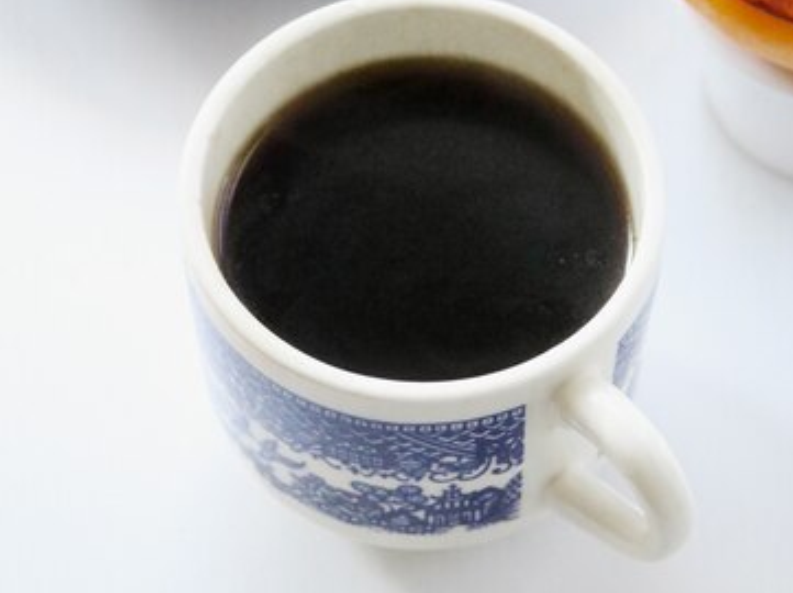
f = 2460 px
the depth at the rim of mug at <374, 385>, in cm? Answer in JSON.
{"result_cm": 40.9}

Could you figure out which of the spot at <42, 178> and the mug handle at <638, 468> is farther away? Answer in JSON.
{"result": "spot at <42, 178>"}

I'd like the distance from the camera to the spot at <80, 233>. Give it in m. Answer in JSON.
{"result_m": 0.536}

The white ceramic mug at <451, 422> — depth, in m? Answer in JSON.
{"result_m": 0.413}

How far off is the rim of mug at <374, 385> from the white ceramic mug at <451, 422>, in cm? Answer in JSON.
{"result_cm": 1.5}

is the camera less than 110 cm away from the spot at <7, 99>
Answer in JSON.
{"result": true}

